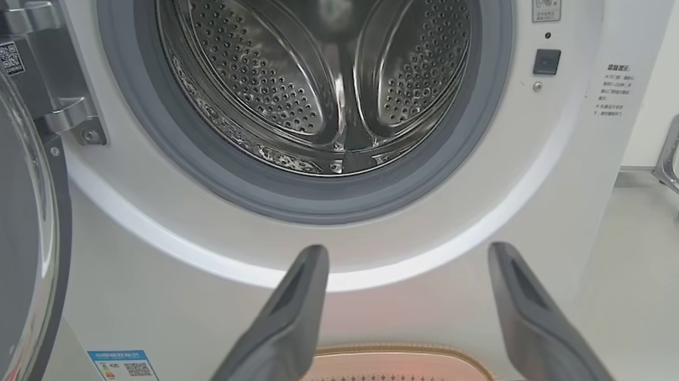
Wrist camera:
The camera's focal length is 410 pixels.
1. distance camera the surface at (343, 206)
43.7 centimeters
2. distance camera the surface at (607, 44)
32.5 centimeters
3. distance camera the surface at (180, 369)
52.9 centimeters
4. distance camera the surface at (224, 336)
48.7 centimeters
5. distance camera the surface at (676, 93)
96.2 centimeters
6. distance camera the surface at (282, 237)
45.0 centimeters
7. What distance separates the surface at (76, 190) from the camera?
41.5 centimeters
